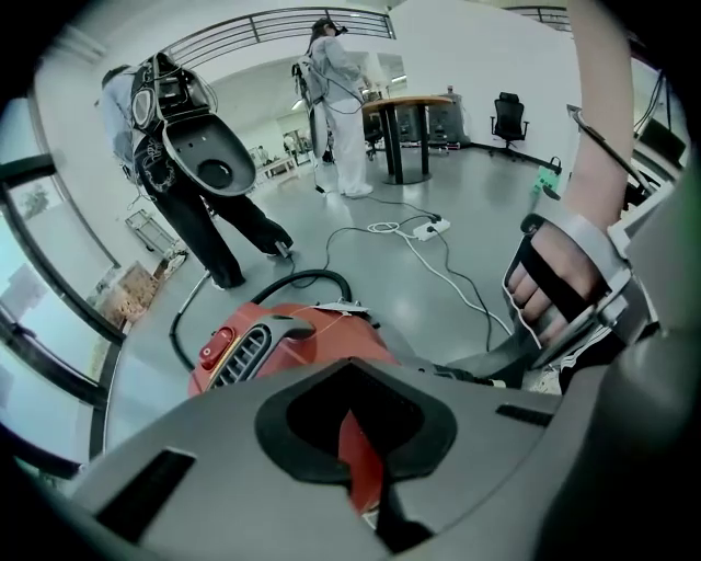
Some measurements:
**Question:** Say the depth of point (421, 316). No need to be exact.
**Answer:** Close to 57 cm.

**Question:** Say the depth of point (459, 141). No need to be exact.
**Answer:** Close to 238 cm.

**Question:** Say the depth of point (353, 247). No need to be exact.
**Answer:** Close to 96 cm.

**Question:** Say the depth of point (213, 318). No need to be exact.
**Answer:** Close to 84 cm.

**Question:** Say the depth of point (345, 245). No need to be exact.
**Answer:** Close to 99 cm.

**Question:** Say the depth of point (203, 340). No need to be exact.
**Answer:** Close to 73 cm.

